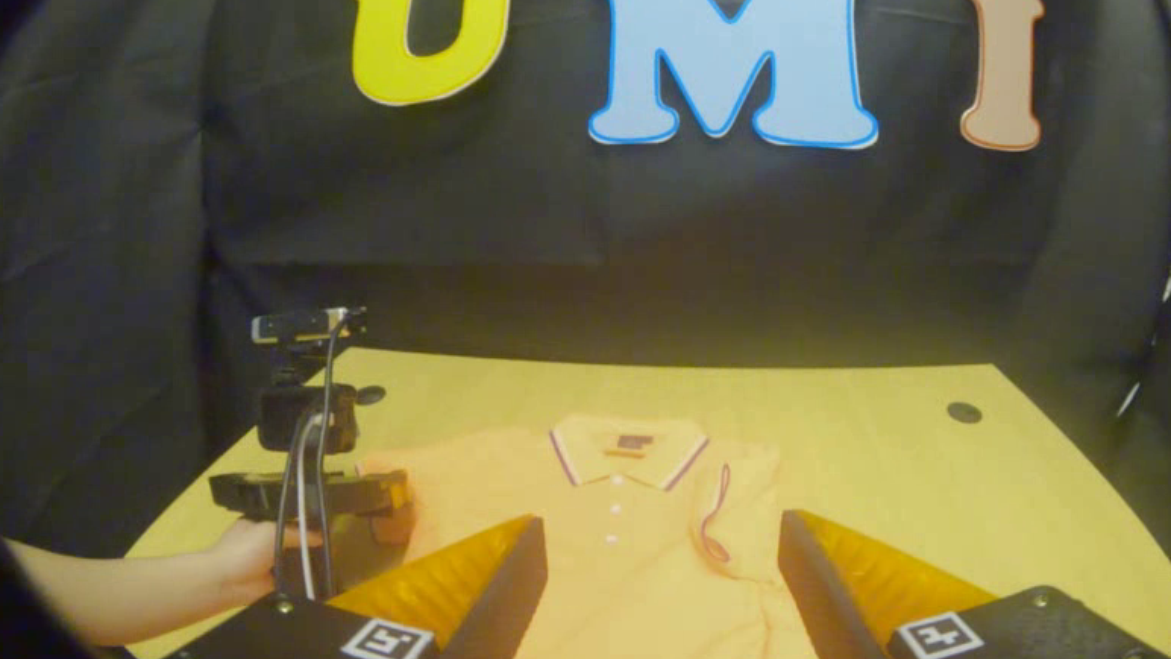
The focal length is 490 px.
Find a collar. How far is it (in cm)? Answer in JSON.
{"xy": [607, 448], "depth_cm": 51.2}
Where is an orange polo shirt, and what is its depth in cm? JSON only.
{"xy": [662, 504], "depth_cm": 43.4}
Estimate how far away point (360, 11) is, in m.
0.458
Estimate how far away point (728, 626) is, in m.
0.302
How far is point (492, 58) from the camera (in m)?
0.505
